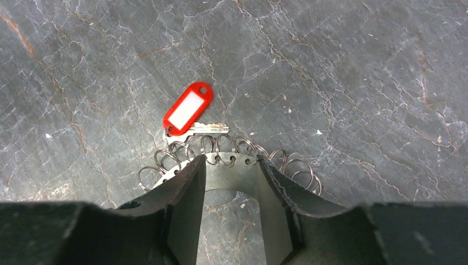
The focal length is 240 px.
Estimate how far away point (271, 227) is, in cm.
9.3
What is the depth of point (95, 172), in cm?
19.6
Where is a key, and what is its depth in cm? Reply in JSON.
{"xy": [215, 128], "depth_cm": 18.4}
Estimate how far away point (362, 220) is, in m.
0.04
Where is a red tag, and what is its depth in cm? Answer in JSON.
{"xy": [189, 107], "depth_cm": 18.6}
